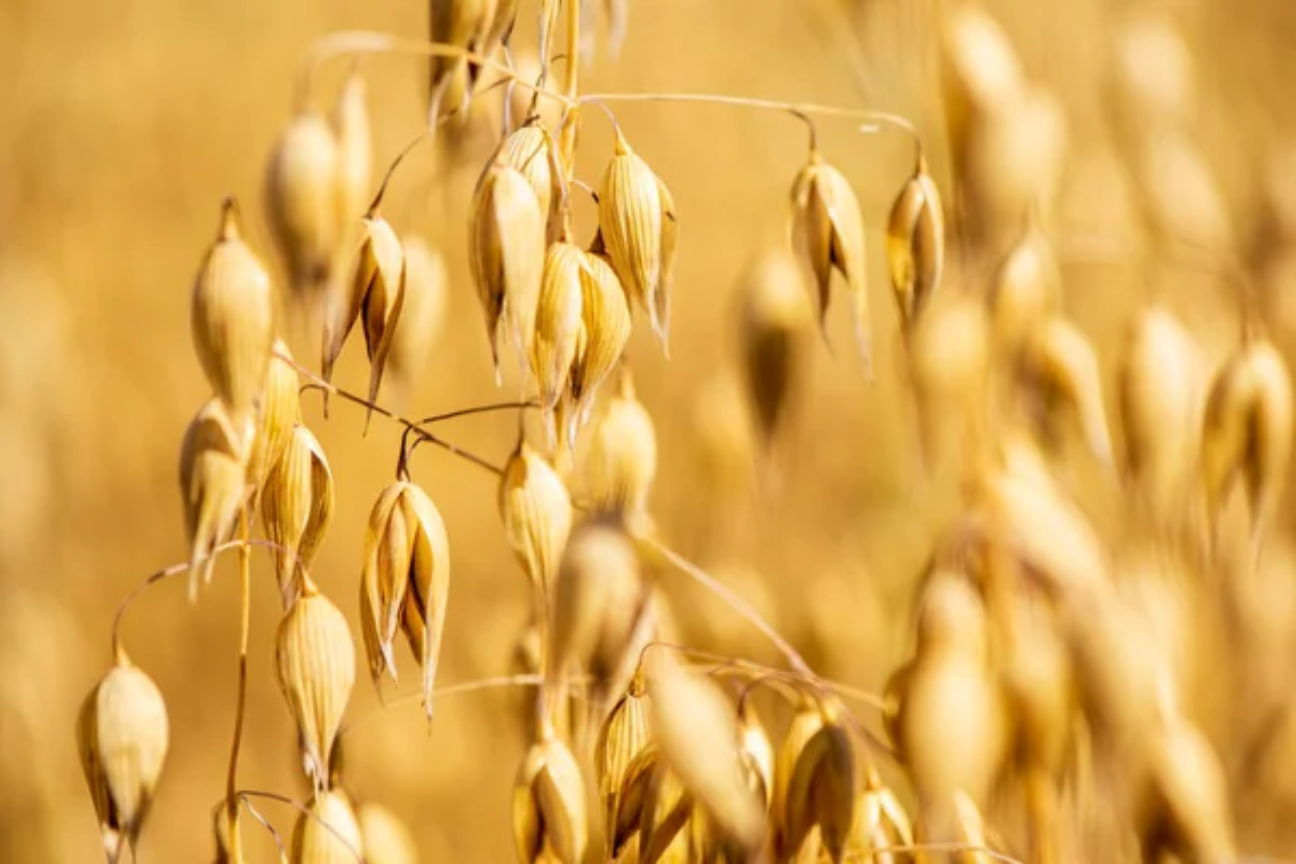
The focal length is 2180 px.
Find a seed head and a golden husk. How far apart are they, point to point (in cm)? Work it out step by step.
Seed head: at (405, 582), depth ≈ 22.6 cm
Golden husk: at (234, 318), depth ≈ 20.4 cm
Offset in the image plane ≈ 2.9 cm
Depth offset = 22.6 - 20.4 = 2.2 cm
Distance = √(offset in the image plane² + depth offset²) = √(2.9² + 2.2²) = 3.6 cm
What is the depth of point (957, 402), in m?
0.24
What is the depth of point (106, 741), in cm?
21.5
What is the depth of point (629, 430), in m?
0.25
